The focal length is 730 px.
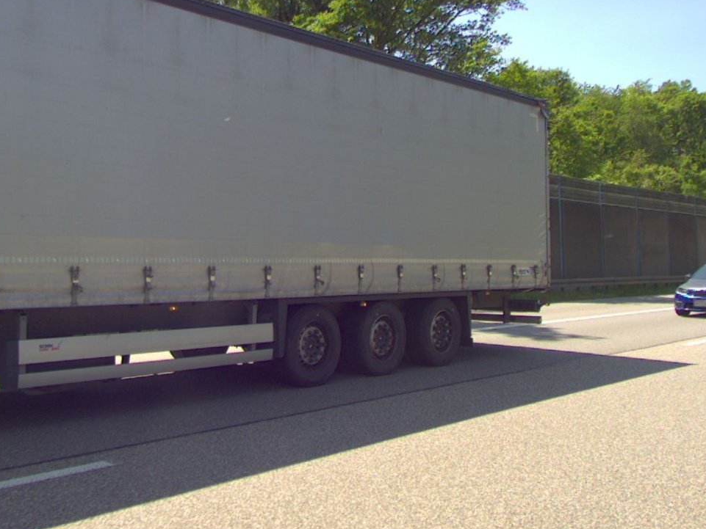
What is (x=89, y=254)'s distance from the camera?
6.17 metres

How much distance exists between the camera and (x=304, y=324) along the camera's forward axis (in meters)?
8.42

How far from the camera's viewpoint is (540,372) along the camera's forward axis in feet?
33.3

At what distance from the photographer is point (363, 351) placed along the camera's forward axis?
372 inches

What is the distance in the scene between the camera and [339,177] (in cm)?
883

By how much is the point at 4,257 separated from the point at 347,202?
14.4 ft

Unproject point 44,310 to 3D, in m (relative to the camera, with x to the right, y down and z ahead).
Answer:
(-2.79, 0.41, 6.29)

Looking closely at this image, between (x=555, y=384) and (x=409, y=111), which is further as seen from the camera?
(x=409, y=111)

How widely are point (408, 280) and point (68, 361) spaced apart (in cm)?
476

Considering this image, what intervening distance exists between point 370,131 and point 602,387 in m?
3.91

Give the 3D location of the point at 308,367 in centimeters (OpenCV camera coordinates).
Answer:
(-52, 114, 843)

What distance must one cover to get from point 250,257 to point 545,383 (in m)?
3.92

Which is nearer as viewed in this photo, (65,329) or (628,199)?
(65,329)

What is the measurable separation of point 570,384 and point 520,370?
1.09m

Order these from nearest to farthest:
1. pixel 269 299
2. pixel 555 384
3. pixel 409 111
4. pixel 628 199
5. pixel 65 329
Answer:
pixel 65 329, pixel 269 299, pixel 555 384, pixel 409 111, pixel 628 199

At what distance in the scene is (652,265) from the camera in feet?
130

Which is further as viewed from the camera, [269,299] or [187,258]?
[269,299]

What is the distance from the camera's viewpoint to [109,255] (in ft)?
20.8

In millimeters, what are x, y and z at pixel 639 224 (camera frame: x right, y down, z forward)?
(13550, -1884, 38769)

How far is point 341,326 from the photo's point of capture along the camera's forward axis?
10.2m

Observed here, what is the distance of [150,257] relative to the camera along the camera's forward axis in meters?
6.69

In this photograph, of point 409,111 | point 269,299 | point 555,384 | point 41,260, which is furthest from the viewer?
point 409,111

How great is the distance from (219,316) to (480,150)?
503cm
